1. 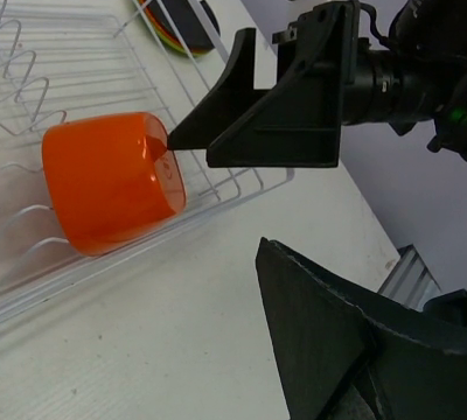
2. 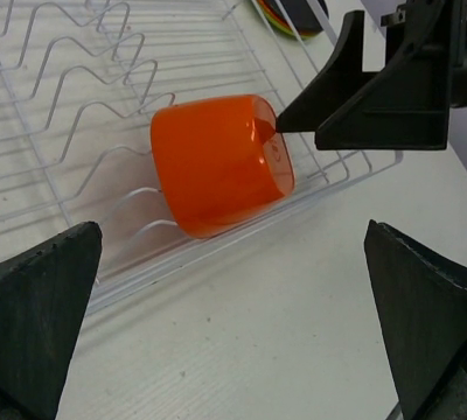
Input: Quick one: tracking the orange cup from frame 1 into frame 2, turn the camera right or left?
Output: Right.
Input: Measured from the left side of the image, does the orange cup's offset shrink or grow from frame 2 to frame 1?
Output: Shrink.
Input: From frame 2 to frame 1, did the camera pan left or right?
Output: Right.
